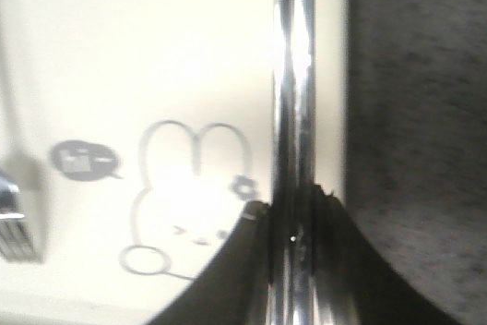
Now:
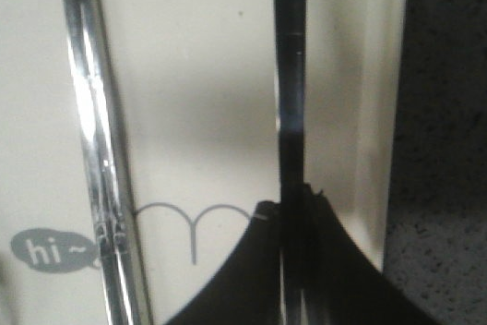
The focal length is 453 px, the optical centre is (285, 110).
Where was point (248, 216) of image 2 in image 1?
[239, 133]
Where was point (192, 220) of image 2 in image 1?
[195, 135]
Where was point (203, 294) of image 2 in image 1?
on the gripper
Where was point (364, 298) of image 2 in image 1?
on the gripper
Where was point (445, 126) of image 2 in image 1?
[387, 62]
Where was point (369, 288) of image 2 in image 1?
on the gripper
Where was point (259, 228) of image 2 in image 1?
on the gripper
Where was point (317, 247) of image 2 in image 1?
on the gripper
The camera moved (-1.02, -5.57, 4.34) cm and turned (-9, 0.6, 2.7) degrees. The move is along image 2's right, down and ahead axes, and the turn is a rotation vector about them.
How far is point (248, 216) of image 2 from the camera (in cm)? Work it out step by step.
Same point in image 1: (239, 133)
Lens distortion: small
Without the rotation = (239, 133) rotated by (9, -0.6, -2.7) degrees = (233, 64)
Shift in y = 64 - 216 = -152 px
Pixels from centre = 64 - 110 = -46 px
Depth = (focal length · move down - pixels from centre · move ahead) / shift = (453 · (-5.57) - (-46) · 4.34) / (-152) = (-2523.21 - (-199.64)) / (-152) = -2323.57 / (-152) = 15.3 cm
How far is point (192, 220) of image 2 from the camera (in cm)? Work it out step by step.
Same point in image 1: (195, 135)
Lens distortion: small
Without the rotation = (195, 135) rotated by (9, -0.6, -2.7) degrees = (189, 68)
Shift in y = 68 - 220 = -152 px
Pixels from centre = 68 - 110 = -42 px
Depth = (focal length · move down - pixels from centre · move ahead) / shift = (453 · (-5.57) - (-42) · 4.34) / (-152) = (-2523.21 - (-182.28)) / (-152) = -2340.93 / (-152) = 15.4 cm
